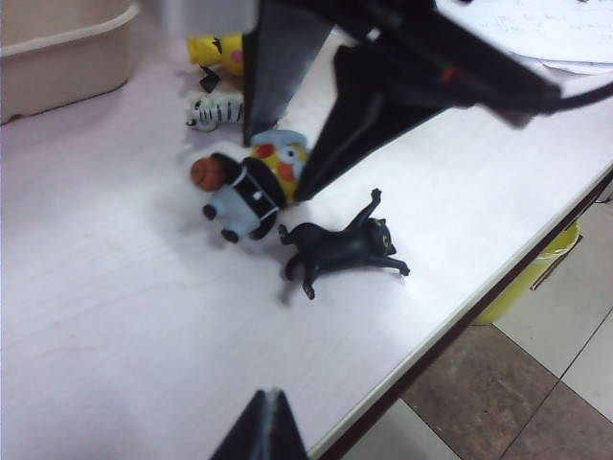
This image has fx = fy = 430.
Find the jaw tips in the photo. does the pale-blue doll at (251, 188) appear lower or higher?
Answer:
Higher.
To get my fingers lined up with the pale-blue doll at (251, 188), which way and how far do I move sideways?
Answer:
21 mm left.
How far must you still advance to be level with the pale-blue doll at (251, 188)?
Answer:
117 mm.
